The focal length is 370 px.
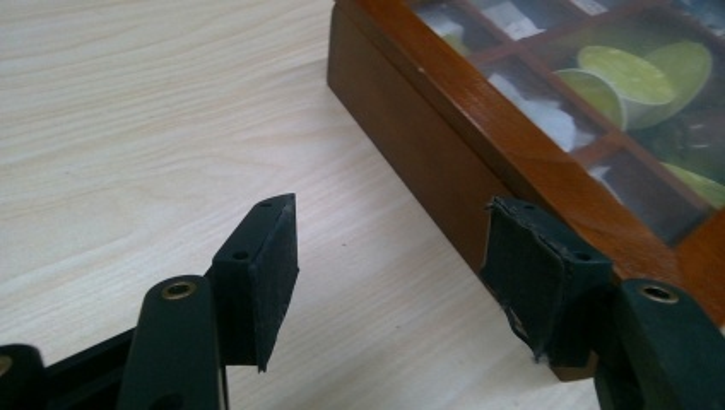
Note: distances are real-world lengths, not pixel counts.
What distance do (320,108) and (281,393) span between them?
0.483ft

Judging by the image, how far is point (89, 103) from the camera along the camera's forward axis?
0.19m

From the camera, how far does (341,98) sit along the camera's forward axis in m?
0.21

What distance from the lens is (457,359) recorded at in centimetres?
14.8

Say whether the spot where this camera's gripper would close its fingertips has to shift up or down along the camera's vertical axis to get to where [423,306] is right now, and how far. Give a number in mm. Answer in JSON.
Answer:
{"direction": "down", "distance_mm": 36}

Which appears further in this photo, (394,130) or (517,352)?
(394,130)

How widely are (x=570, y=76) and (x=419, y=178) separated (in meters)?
0.09

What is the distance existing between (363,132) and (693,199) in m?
0.15

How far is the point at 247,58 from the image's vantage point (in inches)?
8.95

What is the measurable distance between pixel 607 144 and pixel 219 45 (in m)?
0.22

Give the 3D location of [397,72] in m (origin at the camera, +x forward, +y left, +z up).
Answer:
(0.160, -0.015, 0.057)

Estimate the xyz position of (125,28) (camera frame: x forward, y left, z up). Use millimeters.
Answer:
(227, 146, 110)

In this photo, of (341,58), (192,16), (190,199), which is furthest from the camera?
(192,16)

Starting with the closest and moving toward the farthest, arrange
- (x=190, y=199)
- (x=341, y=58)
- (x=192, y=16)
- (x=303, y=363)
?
(x=303, y=363) < (x=190, y=199) < (x=341, y=58) < (x=192, y=16)

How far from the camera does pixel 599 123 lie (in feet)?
0.52

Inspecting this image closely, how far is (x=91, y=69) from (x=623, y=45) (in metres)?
0.30

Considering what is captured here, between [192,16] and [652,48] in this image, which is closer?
[652,48]

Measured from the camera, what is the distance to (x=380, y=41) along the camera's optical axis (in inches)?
6.43

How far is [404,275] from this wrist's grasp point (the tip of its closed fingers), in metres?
0.06

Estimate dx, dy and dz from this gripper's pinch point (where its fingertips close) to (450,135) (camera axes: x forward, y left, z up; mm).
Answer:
(34, -25, 35)

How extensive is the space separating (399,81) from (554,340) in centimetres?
12.1

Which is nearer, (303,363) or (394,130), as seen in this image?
(303,363)

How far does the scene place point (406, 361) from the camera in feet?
0.47

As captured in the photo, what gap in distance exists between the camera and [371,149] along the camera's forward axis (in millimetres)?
201

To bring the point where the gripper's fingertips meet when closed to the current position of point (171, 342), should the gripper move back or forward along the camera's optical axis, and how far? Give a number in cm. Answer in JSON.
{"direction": "back", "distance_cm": 5.8}

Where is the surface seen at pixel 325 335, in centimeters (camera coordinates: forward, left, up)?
(14.6, 1.5, -5.1)

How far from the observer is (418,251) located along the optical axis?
0.17 m
